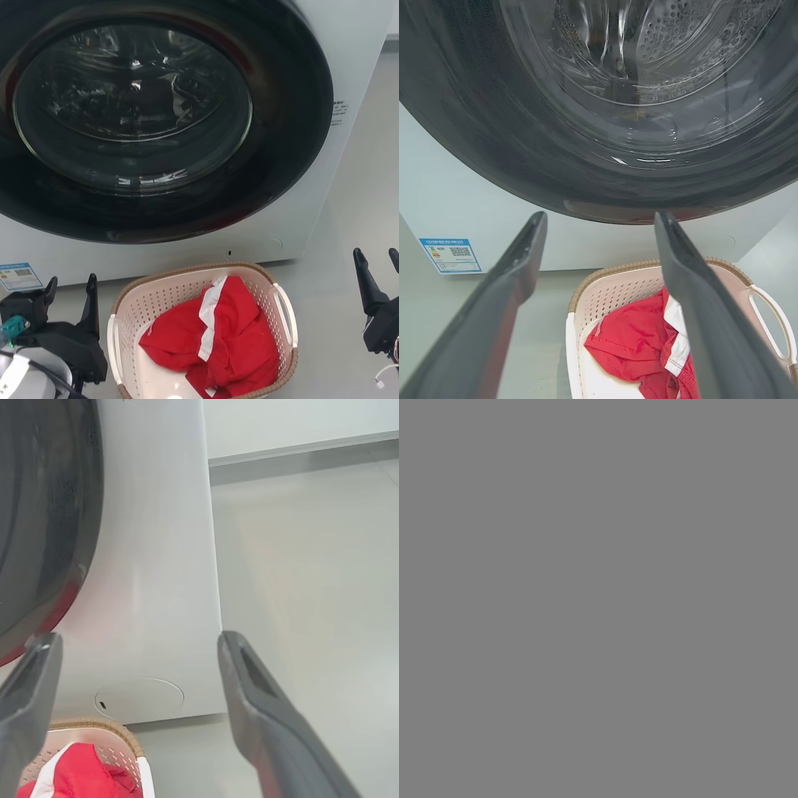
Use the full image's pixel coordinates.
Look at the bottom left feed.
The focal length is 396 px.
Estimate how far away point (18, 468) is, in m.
0.274
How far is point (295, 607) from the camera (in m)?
0.698
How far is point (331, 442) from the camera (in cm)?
88.9
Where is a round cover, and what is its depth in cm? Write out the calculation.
Pixel: (138, 699)
Opposite edges: (96, 705), (183, 695)
Apparent size = sqrt((183 - 96)^2 + (705 - 695)^2) = 88 px
Actual size ≈ 11.5 cm
Depth = focal length * actual size / apparent size = 396 * 11.5 / 88 = 51.8 cm
